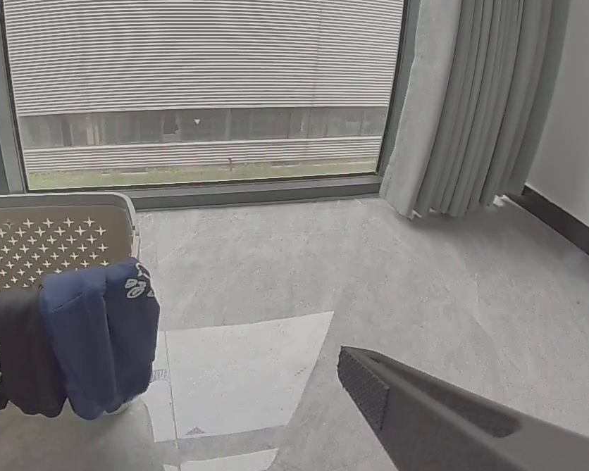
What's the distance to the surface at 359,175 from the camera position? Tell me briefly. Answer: I'd say 161.1 centimetres.
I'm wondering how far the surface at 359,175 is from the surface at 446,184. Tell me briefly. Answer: Straight line: 37.1 centimetres.
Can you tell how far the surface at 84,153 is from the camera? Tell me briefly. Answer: 109.3 centimetres.
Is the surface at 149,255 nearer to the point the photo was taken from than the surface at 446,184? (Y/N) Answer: Y
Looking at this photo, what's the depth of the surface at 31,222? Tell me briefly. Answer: I'd estimate 56.2 centimetres.
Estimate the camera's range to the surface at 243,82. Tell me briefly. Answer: I'd say 119.2 centimetres.
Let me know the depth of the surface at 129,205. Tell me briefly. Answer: About 57.5 centimetres from the camera.
